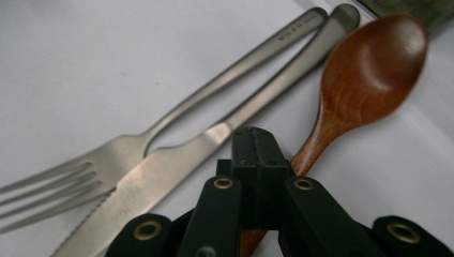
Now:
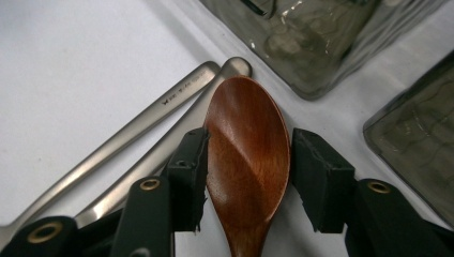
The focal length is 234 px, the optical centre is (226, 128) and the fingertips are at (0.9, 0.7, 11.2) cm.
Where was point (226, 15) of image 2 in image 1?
out of view
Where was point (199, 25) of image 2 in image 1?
out of view
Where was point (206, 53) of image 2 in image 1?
[310, 1]
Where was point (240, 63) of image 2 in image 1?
[350, 9]
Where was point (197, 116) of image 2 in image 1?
[316, 49]
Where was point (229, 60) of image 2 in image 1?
[340, 6]
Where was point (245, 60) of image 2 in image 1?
[353, 6]
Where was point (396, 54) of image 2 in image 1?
out of view
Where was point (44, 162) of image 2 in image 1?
[163, 85]
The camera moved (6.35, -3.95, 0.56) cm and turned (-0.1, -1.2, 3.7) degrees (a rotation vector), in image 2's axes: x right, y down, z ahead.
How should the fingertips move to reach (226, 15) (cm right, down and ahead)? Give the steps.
In image 1: out of view, so can't triangulate
Estimated depth ≈ 13.6 cm
Right of the camera = (x - centre x) · depth / focal length = (226 - 226) · 13.6 / 234 = 0.0 cm
Down from the camera = (y - centre y) · depth / focal length = (15 - 128) · 13.6 / 234 = -6.6 cm
Offset = (right, down, depth) - fingertips = (0.0, -6.6, 13.6) - (0.9, 0.7, 11.2) = (-0.9, -7.3, 2.4) cm
If I closed now, would that point be between the fingertips? no
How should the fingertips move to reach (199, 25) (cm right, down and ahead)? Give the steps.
In image 1: out of view, so can't triangulate
Estimated depth ≈ 14.8 cm
Right of the camera = (x - centre x) · depth / focal length = (199 - 226) · 14.8 / 234 = -1.7 cm
Down from the camera = (y - centre y) · depth / focal length = (25 - 128) · 14.8 / 234 = -6.5 cm
Offset = (right, down, depth) - fingertips = (-1.7, -6.5, 14.8) - (0.9, 0.7, 11.2) = (-2.6, -7.2, 3.6) cm
If I closed now, would that point be between the fingertips? no
